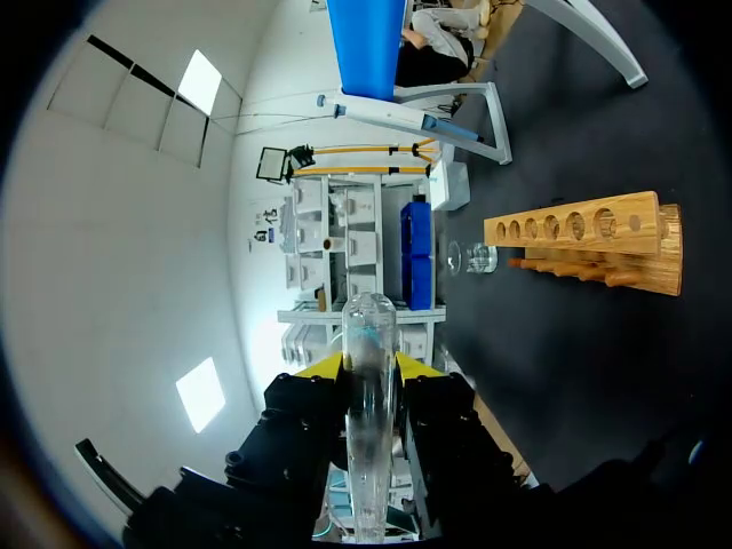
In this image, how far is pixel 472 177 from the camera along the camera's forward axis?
1.611 feet

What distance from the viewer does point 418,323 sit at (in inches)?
81.75

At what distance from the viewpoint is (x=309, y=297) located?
2450 millimetres

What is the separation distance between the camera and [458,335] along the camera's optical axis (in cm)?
63.6

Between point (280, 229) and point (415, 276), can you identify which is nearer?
point (415, 276)

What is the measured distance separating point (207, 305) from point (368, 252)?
1714 mm

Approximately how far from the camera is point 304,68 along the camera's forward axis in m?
2.214

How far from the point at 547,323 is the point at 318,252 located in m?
1.929

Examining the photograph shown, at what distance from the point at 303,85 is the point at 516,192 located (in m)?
3.023

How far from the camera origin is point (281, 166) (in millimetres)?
1628

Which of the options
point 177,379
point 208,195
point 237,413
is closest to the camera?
point 177,379

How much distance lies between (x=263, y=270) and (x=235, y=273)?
1.270ft

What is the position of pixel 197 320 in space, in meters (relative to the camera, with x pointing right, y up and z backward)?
(-1.642, -0.513, -1.818)

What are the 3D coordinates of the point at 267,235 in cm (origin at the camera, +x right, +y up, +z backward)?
(-110.5, 33.9, -240.3)

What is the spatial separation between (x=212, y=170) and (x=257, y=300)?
151.2 cm

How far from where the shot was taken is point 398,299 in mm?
2444

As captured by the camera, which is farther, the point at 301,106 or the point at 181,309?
the point at 301,106

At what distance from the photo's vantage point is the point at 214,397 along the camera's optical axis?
1805 mm

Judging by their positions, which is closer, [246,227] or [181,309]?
[181,309]

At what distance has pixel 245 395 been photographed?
8.079 feet

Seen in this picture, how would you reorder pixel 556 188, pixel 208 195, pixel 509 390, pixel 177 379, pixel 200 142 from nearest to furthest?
1. pixel 556 188
2. pixel 509 390
3. pixel 177 379
4. pixel 200 142
5. pixel 208 195

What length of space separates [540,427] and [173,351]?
7.560 feet

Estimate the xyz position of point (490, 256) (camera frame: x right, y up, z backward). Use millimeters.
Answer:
(223, 19, -411)
